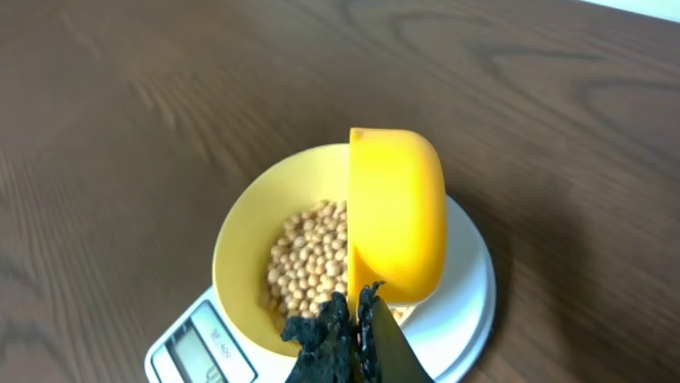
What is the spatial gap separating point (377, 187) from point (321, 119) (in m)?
0.263

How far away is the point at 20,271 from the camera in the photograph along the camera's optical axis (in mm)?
356

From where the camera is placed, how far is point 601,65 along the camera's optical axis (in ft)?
1.030

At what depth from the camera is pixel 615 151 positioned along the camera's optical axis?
0.885 feet

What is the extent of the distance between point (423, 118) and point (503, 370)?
20.3 cm

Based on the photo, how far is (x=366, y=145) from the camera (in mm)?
118

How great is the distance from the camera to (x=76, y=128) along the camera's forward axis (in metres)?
0.464

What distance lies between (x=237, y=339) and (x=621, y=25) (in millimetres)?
404

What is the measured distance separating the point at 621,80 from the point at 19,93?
2.398 ft

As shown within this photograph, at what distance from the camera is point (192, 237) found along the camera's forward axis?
32.5cm

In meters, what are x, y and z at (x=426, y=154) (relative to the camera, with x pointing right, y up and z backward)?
(0.027, 0.012, -0.119)

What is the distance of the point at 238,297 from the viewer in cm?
20.4

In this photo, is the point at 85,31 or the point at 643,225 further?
the point at 85,31

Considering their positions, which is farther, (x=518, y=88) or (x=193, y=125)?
(x=193, y=125)

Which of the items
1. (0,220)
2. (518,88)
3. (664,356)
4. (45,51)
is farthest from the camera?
(45,51)

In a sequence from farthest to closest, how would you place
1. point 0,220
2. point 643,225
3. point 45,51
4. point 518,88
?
point 45,51 > point 0,220 > point 518,88 > point 643,225

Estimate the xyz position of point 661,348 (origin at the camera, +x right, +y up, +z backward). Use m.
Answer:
(0.172, -0.084, -0.201)

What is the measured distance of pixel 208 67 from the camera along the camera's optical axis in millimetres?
462

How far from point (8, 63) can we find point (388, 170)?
30.57 inches

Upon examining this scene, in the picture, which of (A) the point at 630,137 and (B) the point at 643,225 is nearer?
(B) the point at 643,225

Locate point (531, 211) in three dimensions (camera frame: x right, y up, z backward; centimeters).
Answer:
(13.2, -1.3, -26.1)

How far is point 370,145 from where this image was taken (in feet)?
0.387

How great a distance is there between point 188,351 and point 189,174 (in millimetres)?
175
